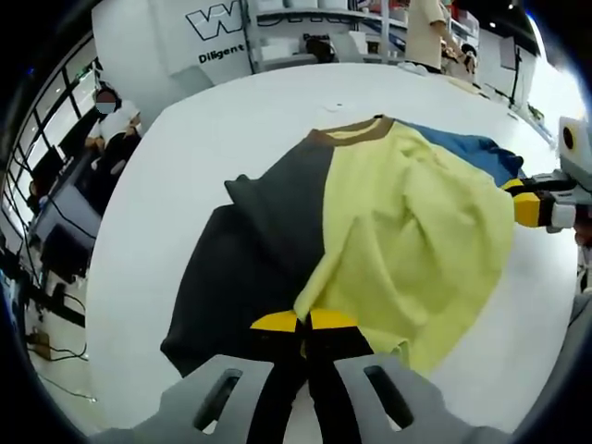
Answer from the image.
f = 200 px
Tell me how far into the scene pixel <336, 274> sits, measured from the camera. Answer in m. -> about 0.120 metres
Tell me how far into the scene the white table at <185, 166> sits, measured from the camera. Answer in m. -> about 0.248 metres
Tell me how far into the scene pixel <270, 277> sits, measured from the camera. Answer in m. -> about 0.134 metres
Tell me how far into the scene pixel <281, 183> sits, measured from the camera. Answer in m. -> about 0.194 metres
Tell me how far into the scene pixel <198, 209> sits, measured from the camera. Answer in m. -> about 0.192 metres
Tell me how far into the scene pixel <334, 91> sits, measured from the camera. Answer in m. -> about 0.387 metres
